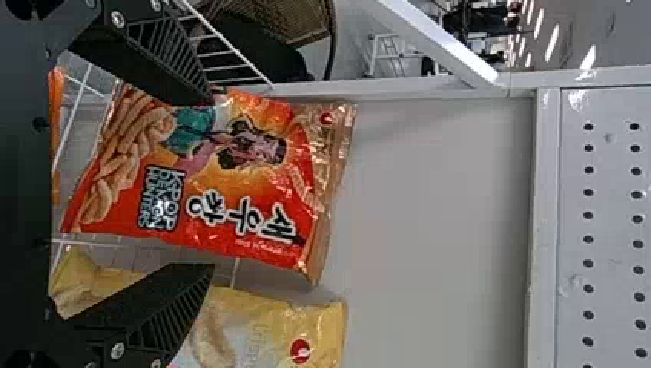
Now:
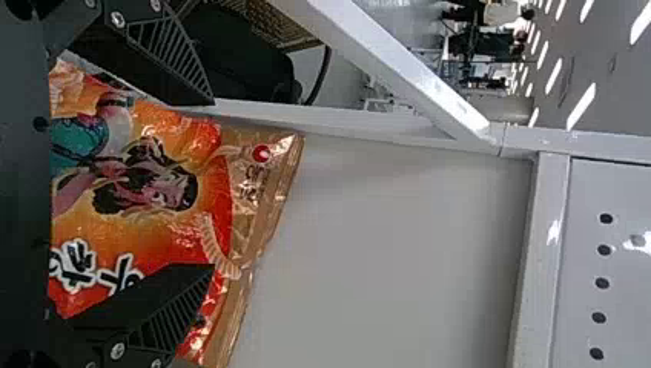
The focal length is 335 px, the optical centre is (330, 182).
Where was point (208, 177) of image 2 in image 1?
[291, 139]
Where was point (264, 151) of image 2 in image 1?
[328, 116]
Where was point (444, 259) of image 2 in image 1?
[475, 177]
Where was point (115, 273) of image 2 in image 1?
[239, 211]
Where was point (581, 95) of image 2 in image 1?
[582, 59]
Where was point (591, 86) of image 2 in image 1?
[591, 49]
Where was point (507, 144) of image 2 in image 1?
[514, 86]
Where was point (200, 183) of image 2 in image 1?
[287, 143]
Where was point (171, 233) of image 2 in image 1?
[273, 180]
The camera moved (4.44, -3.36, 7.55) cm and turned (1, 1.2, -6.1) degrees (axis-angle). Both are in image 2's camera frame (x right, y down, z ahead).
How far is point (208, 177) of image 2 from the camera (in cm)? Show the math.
Match in image 1: (291, 139)
Lens distortion: small
Without the rotation = (291, 139) rotated by (-1, -1.2, 6.1) degrees = (288, 141)
Disparity in x = 288 - 208 = 80 px
Pixels from centre = 288 - 330 = -42 px
Depth = (focal length * move right - pixels from centre * move ahead) / disparity = (335 * 4.44 - (-42) * 7.55) / 80 = (1487.4 - (-317.1)) / 80 = 1804.5 / 80 = 22.6 cm
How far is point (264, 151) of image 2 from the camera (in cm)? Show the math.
Match in image 1: (328, 116)
Lens distortion: small
Without the rotation = (328, 116) rotated by (-1, -1.2, 6.1) degrees = (328, 122)
Disparity in x = 328 - 264 = 64 px
Pixels from centre = 328 - 330 = -2 px
Depth = (focal length * move right - pixels from centre * move ahead) / disparity = (335 * 4.44 - (-2) * 7.55) / 64 = (1487.4 - (-15.1)) / 64 = 1502.5 / 64 = 23.5 cm
